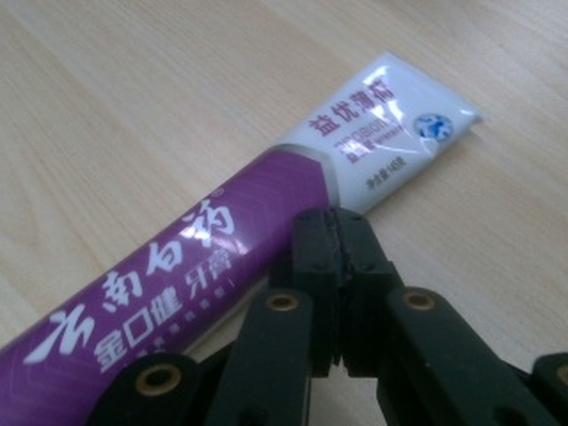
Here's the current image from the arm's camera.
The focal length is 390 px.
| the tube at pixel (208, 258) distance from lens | 3.6 inches |
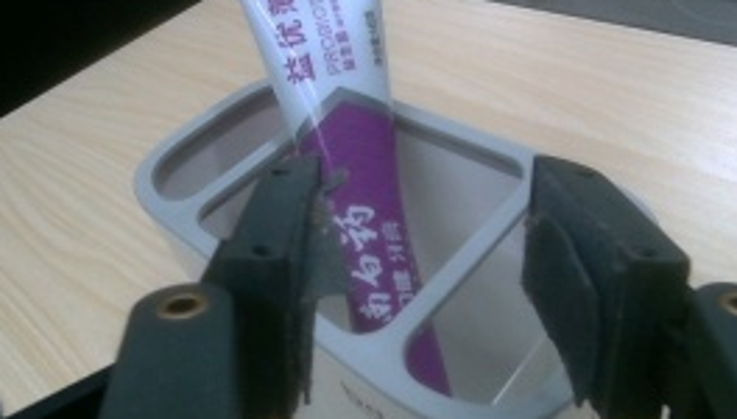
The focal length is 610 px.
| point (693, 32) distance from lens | 57.8 inches |
